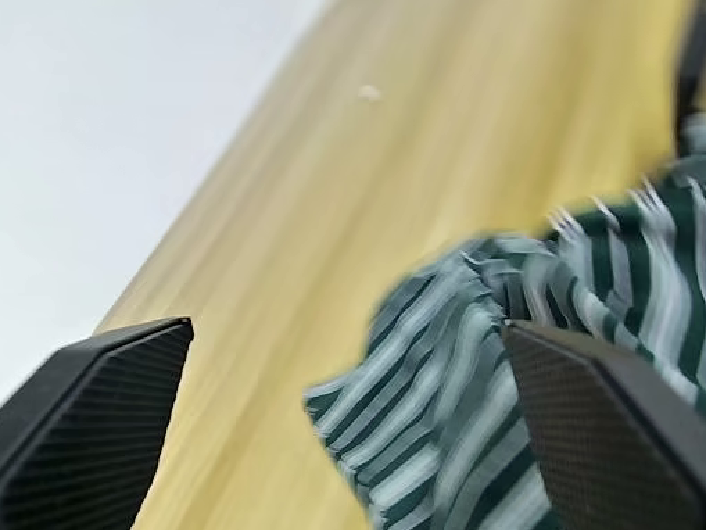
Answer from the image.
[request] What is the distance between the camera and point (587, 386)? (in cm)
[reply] roughly 6.7 cm
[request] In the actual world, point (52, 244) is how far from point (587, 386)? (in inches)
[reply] roughly 30.1 in
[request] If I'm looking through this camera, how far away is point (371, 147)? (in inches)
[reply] roughly 19.6 in
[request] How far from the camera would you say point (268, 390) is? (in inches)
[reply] roughly 13.6 in
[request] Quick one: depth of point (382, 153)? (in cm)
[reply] roughly 47.3 cm
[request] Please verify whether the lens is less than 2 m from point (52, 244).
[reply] yes
